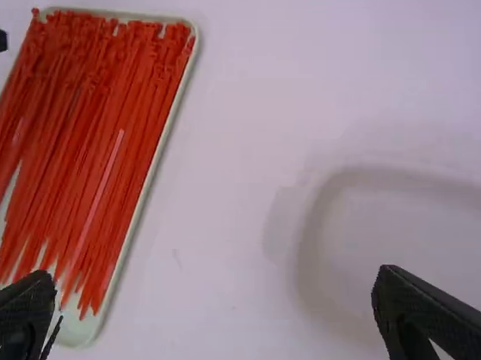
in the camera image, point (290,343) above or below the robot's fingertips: Below.
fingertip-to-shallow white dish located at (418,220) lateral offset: Right 7 in.
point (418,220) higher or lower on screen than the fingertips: Higher.
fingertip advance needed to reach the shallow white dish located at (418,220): 6 in.
